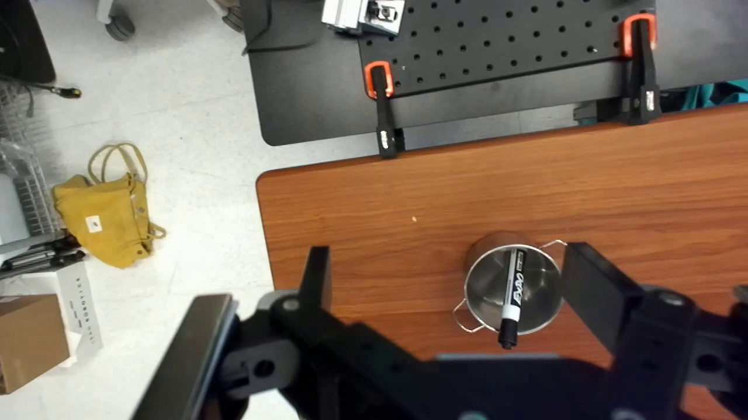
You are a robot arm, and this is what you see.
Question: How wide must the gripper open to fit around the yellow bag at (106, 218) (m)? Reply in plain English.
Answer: roughly 0.277 metres

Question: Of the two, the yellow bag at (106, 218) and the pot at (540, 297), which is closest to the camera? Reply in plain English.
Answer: The pot is closer.

